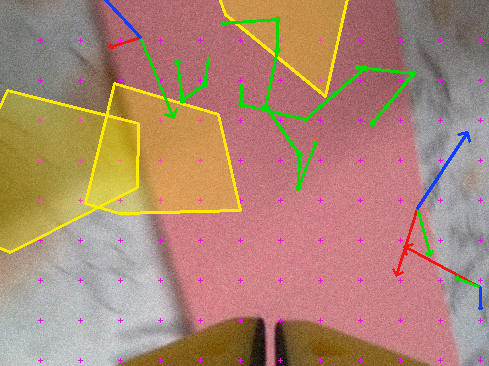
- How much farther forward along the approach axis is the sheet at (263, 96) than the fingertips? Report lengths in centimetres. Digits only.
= 7.2
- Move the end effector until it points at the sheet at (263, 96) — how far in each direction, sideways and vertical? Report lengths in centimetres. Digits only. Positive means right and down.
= -0.1, -1.6
